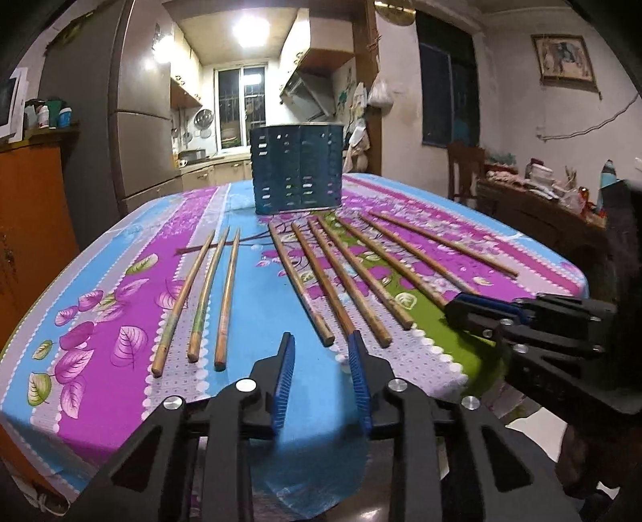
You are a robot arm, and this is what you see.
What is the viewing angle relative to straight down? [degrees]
62 deg

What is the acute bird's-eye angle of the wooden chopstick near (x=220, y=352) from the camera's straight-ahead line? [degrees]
13 deg

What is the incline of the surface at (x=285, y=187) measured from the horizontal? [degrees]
88 deg

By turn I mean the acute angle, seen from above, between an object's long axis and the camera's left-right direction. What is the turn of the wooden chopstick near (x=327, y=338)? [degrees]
71 deg

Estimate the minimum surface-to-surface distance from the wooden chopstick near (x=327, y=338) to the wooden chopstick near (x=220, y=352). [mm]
38 mm

